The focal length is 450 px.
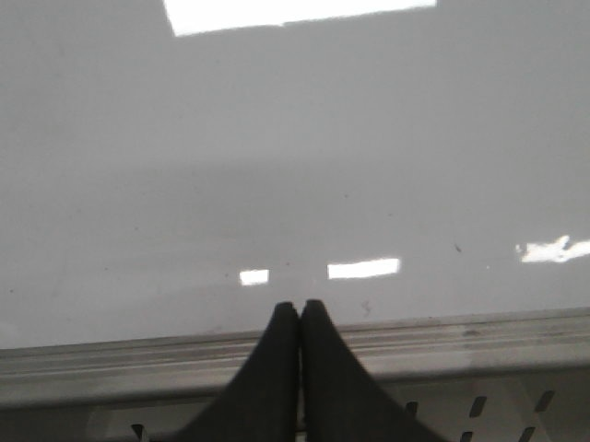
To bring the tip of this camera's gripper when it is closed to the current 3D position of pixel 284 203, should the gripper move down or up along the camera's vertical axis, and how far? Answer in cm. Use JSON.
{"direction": "up", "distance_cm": 3.5}

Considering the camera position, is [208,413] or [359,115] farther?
[359,115]

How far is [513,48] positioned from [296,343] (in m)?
0.146

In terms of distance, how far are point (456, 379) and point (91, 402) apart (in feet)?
0.434

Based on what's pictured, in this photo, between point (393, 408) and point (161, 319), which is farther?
point (161, 319)

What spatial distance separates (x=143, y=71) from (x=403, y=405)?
0.165 meters

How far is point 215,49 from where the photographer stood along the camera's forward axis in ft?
0.560

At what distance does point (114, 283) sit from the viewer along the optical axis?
164 millimetres

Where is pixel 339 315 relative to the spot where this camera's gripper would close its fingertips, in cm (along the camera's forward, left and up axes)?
(4.8, -1.4, -0.6)

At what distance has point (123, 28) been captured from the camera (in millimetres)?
170

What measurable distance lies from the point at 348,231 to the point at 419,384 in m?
0.067

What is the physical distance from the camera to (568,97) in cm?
17.2

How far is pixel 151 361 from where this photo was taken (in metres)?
0.159

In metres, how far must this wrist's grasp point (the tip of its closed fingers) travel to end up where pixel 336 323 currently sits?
0.050

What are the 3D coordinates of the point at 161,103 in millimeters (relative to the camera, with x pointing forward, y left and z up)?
(169, 51, 40)

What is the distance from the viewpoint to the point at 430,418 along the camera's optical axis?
18.6 cm

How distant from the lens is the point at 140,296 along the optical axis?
16.4 cm

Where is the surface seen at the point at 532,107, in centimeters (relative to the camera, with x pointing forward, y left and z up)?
(17.1, -8.8, 3.9)

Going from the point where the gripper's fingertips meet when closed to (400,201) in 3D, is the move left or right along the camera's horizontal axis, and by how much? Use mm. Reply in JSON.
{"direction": "right", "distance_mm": 37}

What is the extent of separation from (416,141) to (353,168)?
0.084 feet

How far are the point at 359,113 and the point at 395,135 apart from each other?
0.016m

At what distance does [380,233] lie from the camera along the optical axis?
0.551 ft

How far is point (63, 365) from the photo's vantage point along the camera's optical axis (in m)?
0.158

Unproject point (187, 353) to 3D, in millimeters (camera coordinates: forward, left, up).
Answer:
(161, 39, -50)

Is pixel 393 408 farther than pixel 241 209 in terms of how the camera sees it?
No
